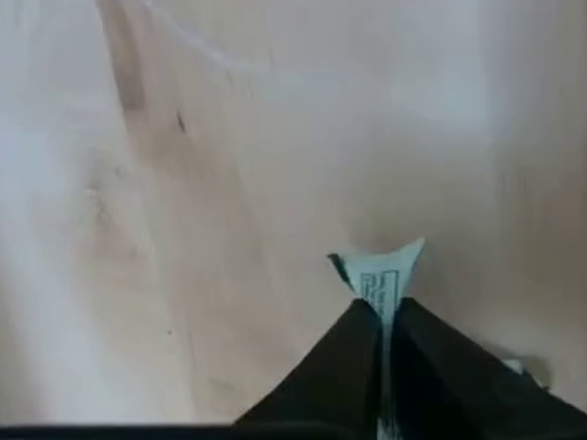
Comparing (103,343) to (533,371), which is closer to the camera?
(533,371)

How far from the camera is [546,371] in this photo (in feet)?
0.34

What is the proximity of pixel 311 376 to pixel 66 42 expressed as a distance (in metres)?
0.11

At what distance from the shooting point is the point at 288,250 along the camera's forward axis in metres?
0.12

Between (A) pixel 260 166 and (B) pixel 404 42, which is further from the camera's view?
(A) pixel 260 166

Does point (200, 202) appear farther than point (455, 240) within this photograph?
Yes

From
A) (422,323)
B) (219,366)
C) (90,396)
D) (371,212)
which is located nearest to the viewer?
(422,323)

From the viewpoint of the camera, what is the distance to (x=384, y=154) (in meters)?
0.11

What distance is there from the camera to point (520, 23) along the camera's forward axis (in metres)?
0.09

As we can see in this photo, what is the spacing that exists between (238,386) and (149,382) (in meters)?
0.03

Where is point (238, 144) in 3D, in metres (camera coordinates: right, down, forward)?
(-0.012, -0.017, 0.122)

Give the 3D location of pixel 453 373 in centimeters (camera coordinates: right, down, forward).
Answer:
(2.2, 2.1, 7.0)

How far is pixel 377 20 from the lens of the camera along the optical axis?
101 mm

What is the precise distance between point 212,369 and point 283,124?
0.07 meters

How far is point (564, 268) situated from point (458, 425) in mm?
49

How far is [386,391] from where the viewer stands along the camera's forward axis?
0.317ft

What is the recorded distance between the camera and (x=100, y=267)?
6.01 inches

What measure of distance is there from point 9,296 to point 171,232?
72 millimetres

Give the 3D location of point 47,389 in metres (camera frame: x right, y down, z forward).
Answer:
(-0.080, 0.055, 0.180)

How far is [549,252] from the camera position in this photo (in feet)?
0.32

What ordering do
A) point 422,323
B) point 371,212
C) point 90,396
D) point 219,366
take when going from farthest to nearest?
point 90,396 > point 219,366 > point 371,212 > point 422,323

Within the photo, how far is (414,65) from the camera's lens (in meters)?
0.10
